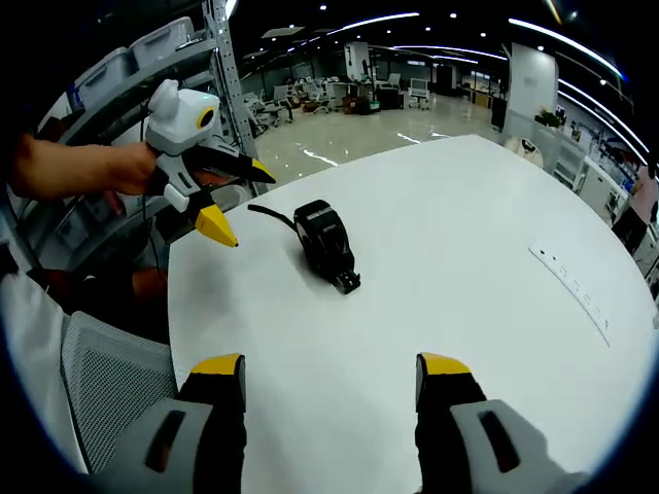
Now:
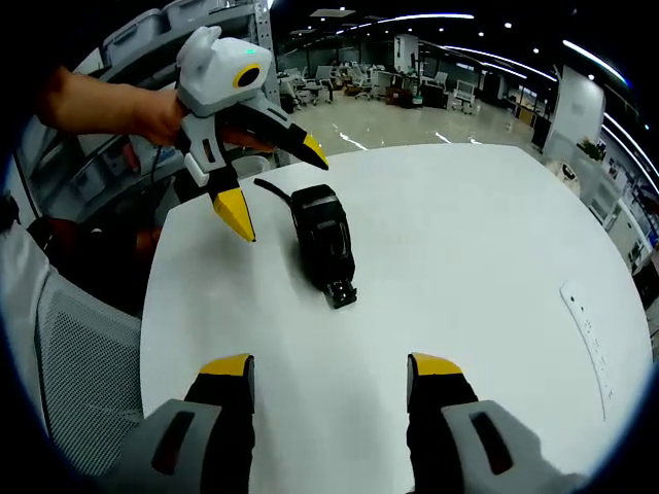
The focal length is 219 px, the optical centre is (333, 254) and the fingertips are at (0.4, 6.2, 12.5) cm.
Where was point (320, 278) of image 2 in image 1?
[328, 273]
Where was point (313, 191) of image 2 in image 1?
[313, 206]
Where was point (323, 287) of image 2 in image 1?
[333, 279]
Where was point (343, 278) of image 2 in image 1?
[347, 269]
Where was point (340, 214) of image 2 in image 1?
[337, 219]
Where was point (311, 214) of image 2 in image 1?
[316, 223]
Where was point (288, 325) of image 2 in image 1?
[310, 315]
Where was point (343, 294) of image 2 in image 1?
[349, 282]
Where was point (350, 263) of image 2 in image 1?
[350, 256]
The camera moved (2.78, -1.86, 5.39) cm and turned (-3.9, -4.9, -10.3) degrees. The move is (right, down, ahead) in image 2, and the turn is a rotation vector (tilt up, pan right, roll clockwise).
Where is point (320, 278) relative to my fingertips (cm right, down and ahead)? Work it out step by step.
Same point in image 1: (328, 273)
Lens distortion: small
With the camera's turn undone = (328, 273) rotated by (3.9, 4.9, 10.3) degrees = (345, 259)
Disparity in x = 345 - 320 = 25 px
Pixels from centre = 345 - 333 = 12 px
Depth = (focal length * move right - pixels from centre * move ahead) / disparity = (219 * 2.78 - 12 * 5.39) / 25 = (608.82 - 64.68) / 25 = 544.14 / 25 = 21.8 cm
Right of the camera = (x - centre x) * depth / focal length = (320 - 333) * 21.8 / 219 = -1.3 cm
Down from the camera = (y - centre y) * depth / focal length = (278 - 254) * 21.8 / 219 = 2.4 cm
From the fingertips = (right, down, depth) - fingertips = (-1.3, 2.4, 21.8) - (0.4, 6.2, 12.5) = (-1.7, -3.8, 9.3) cm
Between the fingers? no
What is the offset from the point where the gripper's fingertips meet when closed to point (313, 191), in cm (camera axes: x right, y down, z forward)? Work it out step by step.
Same point in image 1: (313, 206)
Lens distortion: small
With the camera's turn undone = (313, 206) rotated by (3.9, 4.9, 10.3) degrees = (342, 189)
Disparity in x = 342 - 313 = 29 px
Pixels from centre = 342 - 333 = 9 px
Depth = (focal length * move right - pixels from centre * move ahead) / disparity = (219 * 2.78 - 9 * 5.39) / 29 = (608.82 - 48.51) / 29 = 560.31 / 29 = 19.3 cm
Right of the camera ≈ -1.8 cm
Down from the camera ≈ -5.7 cm
From the fingertips = (right, down, depth) - fingertips = (-1.8, -5.7, 19.3) - (0.4, 6.2, 12.5) = (-2.2, -11.9, 6.8) cm
Between the fingers? no
